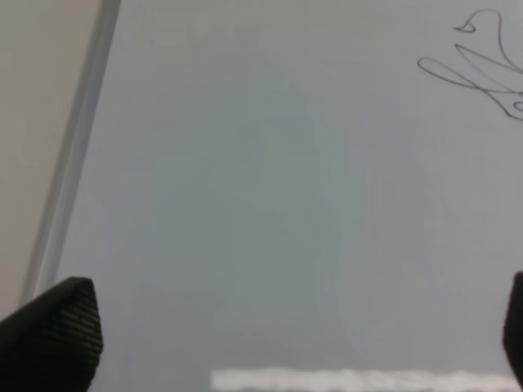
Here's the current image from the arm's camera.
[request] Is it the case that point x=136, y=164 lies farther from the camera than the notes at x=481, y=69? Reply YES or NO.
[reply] NO
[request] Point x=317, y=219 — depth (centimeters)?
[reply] 42.4 cm
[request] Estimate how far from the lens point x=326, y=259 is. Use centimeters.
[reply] 40.5 cm
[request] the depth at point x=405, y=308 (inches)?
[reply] 15.3 in
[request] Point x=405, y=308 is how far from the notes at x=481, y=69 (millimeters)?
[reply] 295 mm
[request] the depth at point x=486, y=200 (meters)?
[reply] 0.447 m
